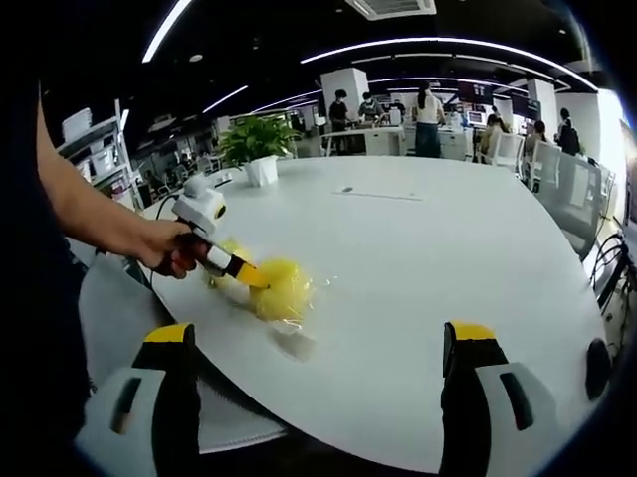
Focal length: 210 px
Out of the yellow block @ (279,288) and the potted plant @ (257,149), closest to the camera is the yellow block.
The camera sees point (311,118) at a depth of 524 cm.
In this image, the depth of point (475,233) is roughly 37 cm.
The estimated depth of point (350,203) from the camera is 60 cm.
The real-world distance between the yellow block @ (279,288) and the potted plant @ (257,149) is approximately 74 cm.
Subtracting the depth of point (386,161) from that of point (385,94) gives 378 cm.
